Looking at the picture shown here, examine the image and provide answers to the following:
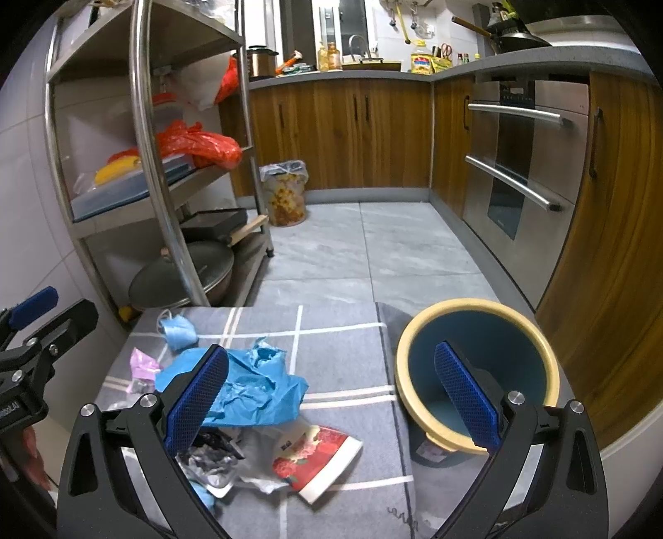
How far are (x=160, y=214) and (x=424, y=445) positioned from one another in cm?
55.7

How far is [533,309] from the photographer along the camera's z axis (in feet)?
1.778

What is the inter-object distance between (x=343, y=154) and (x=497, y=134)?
0.879 meters

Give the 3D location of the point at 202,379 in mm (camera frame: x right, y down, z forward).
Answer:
(-49, 40, 81)

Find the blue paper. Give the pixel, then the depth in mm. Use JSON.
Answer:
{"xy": [252, 390], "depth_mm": 202}

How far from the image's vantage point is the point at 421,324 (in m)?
0.359

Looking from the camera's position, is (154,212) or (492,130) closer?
(154,212)

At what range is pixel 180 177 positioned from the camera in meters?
0.430

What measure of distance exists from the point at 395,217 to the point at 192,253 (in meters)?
1.019

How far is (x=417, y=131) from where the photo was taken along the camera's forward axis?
3.955 feet

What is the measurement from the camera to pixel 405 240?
109.7 centimetres

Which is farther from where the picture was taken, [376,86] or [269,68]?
[269,68]

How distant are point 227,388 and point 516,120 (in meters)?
0.874

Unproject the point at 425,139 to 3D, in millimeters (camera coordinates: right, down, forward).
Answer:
(523, -755, 1233)

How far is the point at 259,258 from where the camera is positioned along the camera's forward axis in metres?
0.866

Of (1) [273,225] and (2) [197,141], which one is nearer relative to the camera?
(2) [197,141]

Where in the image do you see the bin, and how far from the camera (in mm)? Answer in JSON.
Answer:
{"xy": [514, 352], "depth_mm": 342}

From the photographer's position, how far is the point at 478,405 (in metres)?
0.066

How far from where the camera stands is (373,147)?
1284 millimetres
